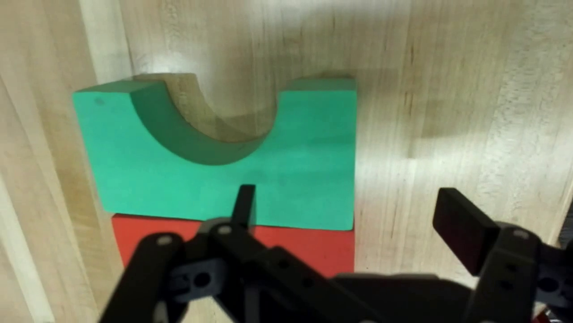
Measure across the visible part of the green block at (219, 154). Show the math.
Real size ≈ 15.0 cm
Opposite edges: (87, 154), (355, 154)
Size in pixels = 355 - 87 = 268 px
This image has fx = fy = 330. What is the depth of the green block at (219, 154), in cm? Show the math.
Depth = focal length × real size / size in pixels = 330 × 15.0 / 268 = 18.5 cm
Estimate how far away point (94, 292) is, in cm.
29.2
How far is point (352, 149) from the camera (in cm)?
16.0
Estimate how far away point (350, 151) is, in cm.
16.1
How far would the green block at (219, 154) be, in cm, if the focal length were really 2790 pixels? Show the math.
Depth = focal length × real size / size in pixels = 2790 × 15.0 / 268 = 156.2 cm
